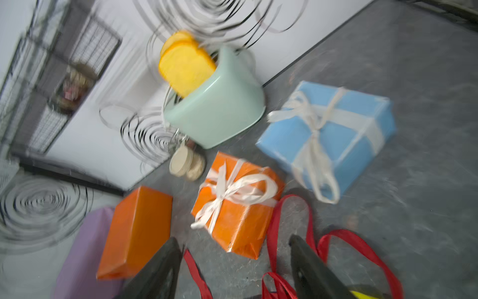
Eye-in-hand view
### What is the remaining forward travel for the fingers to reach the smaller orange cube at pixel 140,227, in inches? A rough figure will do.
9

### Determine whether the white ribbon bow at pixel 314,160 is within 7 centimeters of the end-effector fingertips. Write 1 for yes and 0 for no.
0

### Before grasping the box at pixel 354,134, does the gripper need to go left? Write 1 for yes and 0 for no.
0

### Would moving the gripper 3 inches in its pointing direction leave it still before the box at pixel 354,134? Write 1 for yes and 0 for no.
1

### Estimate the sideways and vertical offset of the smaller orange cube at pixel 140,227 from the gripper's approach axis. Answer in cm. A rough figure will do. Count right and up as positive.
[-24, -26]

